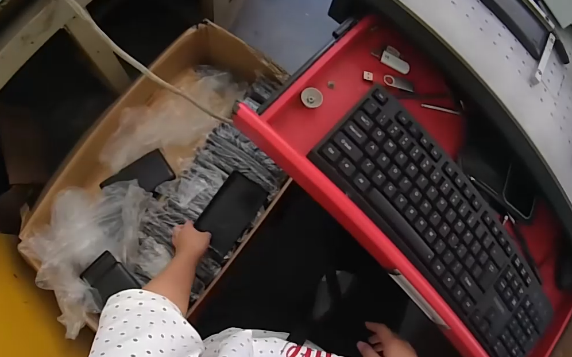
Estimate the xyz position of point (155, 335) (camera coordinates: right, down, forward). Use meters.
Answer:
(-0.100, 0.123, 0.242)

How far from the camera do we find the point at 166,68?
75.1cm

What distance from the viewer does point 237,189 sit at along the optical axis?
0.718 meters

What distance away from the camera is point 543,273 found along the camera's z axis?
0.429 meters

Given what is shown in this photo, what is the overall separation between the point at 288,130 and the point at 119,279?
47.2cm

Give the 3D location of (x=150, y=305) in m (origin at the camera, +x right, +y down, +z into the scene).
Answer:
(-0.118, 0.112, 0.279)

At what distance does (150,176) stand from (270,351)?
530mm

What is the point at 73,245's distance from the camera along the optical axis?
1.989 feet

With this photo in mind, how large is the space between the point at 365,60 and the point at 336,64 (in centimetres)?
4.1

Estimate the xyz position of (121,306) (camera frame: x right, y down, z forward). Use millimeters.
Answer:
(-143, 112, 270)

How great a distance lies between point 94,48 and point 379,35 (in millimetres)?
553

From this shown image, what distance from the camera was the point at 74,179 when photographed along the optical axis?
0.664 metres

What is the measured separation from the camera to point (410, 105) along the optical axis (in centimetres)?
44.6

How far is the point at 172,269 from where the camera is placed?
0.447 m

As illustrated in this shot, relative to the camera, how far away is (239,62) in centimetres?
77.5

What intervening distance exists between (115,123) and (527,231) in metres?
0.783

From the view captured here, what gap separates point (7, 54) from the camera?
0.424 metres
